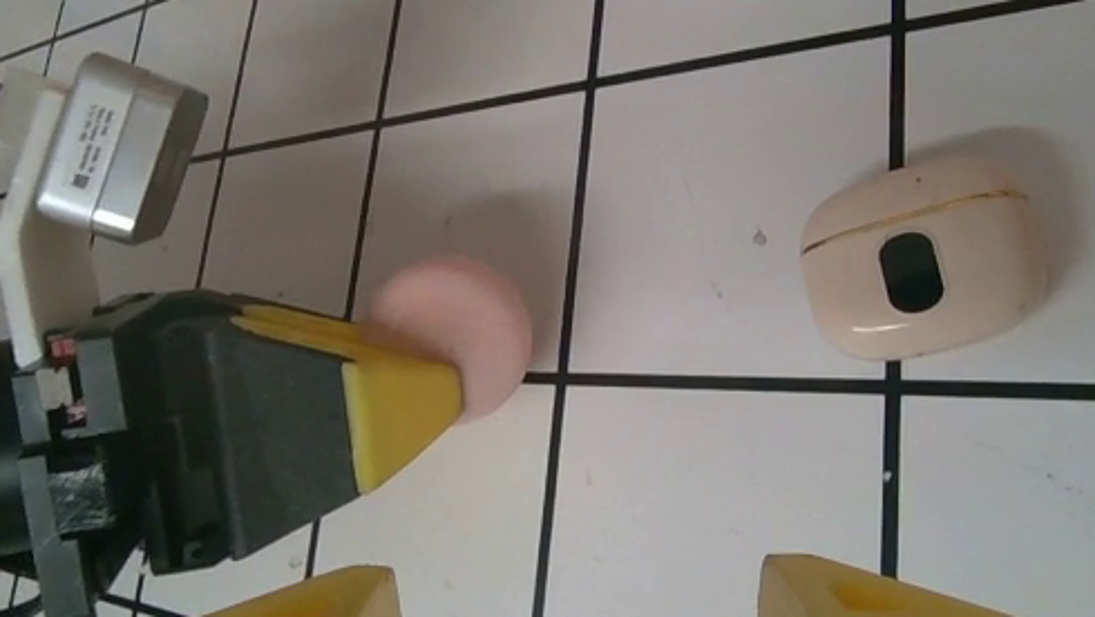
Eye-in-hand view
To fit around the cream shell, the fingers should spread 5.2 centimetres.
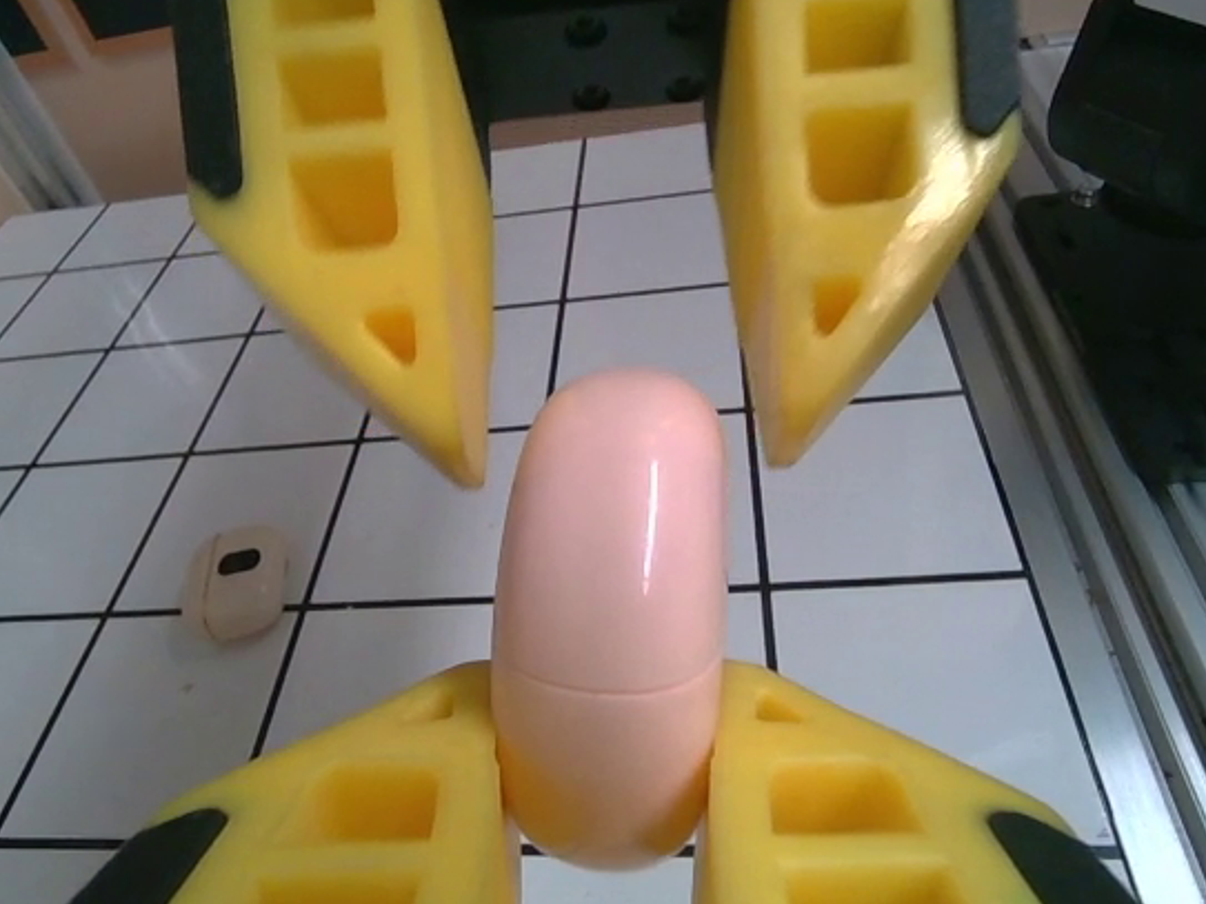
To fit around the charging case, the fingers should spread 1.9 centimetres.
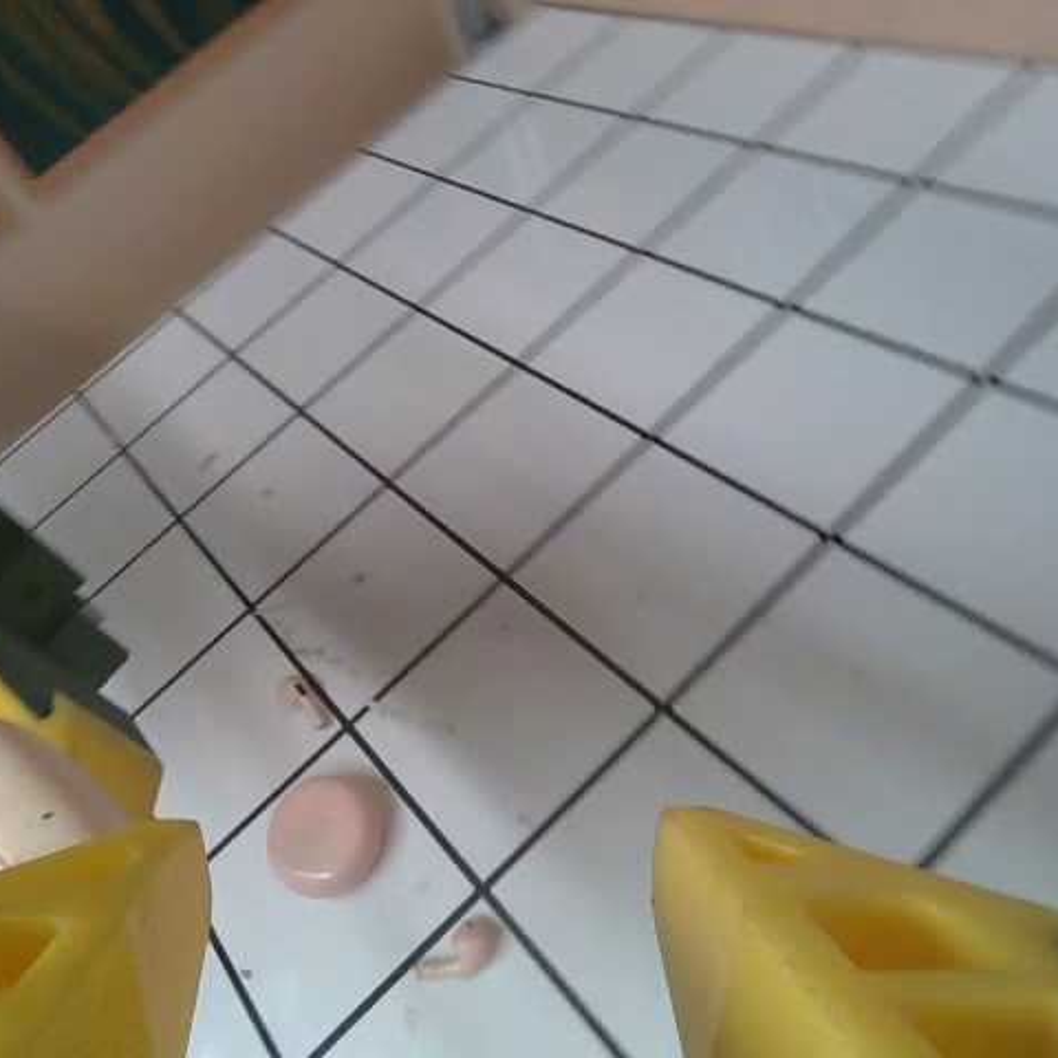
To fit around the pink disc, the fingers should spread 5.1 centimetres.
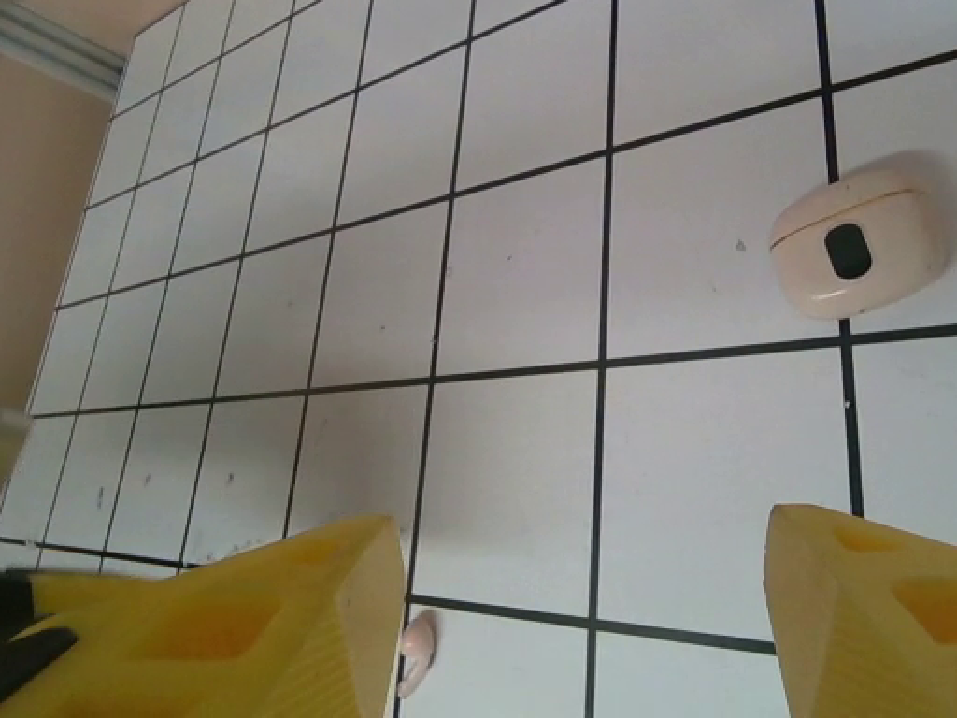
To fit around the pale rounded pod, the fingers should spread 5.3 centimetres.
